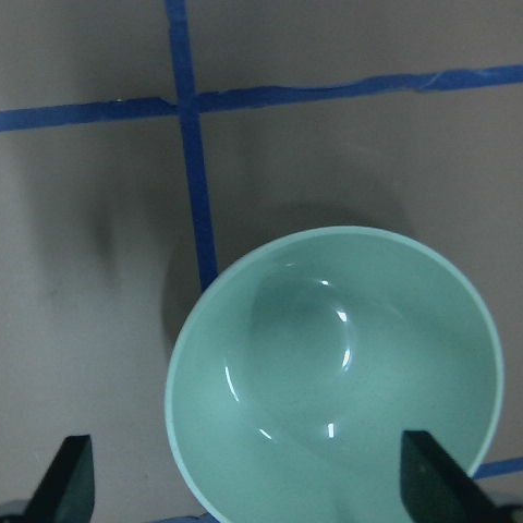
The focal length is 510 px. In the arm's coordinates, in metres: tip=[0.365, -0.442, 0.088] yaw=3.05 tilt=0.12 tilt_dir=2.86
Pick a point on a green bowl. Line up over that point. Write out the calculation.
Green bowl: pixel (340, 338)
Spot straight below the gripper: (210, 358)
Offset right in the picture: about 0.067 m
Offset up in the picture: about 0.005 m
Picture right, in the arm's axes = (cos(yaw), sin(yaw)) = (cos(3.05), sin(3.05)) = (-0.996, 0.091)
Picture up, in the arm's axes = (-sin(yaw), cos(yaw)) = (-0.091, -0.996)
Move = offset right * picture right + offset up * picture up = 0.067 * (-0.996, 0.091) + 0.005 * (-0.091, -0.996) = (-0.067, 0.001) m
Target = tip + move = (0.365, -0.442) + (-0.067, 0.001) = (0.298, -0.441) m
Length of the move = sqrt((-0.067)^2 + 0.001^2) = 0.067 m
Lined up already (within 0.02 m)? 0.067 >= 0.02, so no
